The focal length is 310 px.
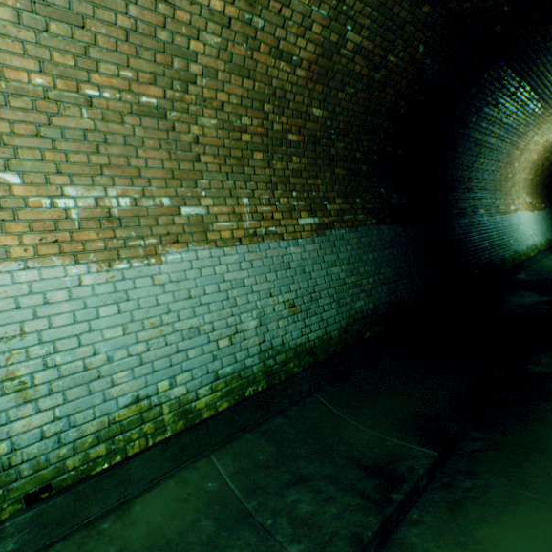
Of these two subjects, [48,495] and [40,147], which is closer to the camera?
[48,495]

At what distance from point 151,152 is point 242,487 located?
9.84 feet

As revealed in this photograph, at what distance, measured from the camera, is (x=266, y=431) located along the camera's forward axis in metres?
2.89

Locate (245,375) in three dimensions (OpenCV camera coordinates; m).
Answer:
(-0.30, 1.02, 3.18)

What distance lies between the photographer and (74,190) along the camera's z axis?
2556 millimetres

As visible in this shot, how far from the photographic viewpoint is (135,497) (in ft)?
7.53

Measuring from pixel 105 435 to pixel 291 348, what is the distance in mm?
1936

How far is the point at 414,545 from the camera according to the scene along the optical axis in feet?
5.92

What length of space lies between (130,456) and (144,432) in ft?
0.61

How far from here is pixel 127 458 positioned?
7.94 ft

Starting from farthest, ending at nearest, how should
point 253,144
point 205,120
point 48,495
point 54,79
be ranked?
point 253,144
point 205,120
point 54,79
point 48,495

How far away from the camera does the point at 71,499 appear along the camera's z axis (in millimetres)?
2139

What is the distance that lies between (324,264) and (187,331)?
2.08 metres

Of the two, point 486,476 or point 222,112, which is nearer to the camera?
point 486,476

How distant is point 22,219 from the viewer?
2.34 meters

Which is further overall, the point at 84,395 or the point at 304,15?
the point at 304,15

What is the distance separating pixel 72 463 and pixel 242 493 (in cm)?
123

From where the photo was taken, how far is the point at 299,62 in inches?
143

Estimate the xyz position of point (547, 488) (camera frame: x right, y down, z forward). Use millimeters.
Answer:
(1732, 1350, 1914)

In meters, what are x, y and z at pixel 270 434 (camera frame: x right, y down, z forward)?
(-0.04, 1.46, 2.86)

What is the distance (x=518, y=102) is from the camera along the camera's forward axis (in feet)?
24.1

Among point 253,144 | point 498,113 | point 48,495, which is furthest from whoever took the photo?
point 498,113

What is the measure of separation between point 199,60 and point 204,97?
0.32 m
